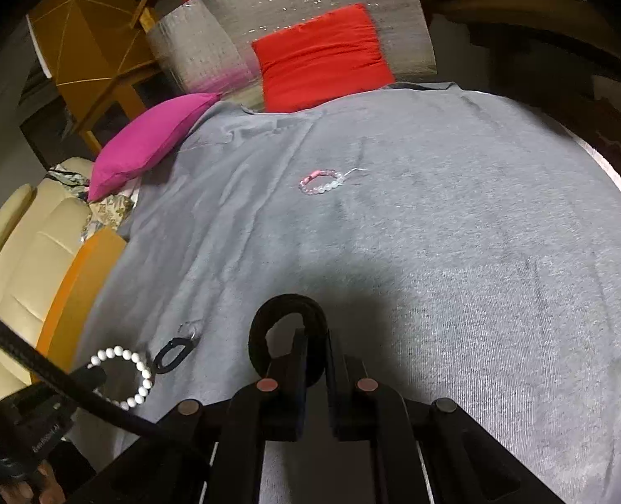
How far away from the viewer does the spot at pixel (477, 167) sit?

~22.0cm

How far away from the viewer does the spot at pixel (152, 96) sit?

~75.8cm

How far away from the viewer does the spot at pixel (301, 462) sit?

~11.2cm

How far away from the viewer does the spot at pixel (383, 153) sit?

~28.9cm

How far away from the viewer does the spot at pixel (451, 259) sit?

~16.9cm

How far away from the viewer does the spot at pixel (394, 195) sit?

~23.1cm

